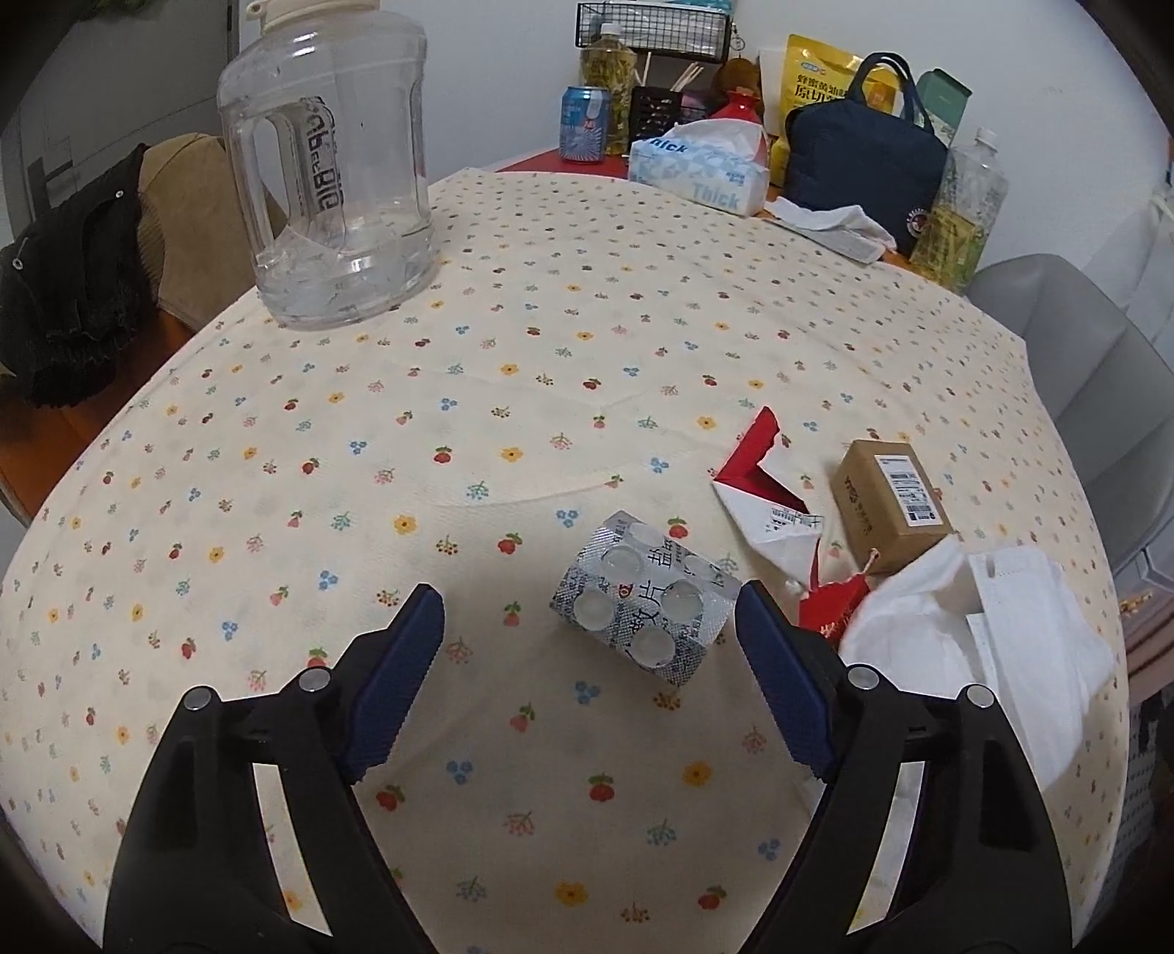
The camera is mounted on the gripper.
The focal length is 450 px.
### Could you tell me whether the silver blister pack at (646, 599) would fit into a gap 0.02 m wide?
Nope.

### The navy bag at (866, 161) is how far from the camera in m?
Somewhere near 0.385 m.

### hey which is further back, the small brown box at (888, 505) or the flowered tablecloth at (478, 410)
The flowered tablecloth.

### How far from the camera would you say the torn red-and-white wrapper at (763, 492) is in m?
The torn red-and-white wrapper at (763, 492) sits about 0.155 m away.

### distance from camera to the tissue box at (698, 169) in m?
Close to 0.370 m.

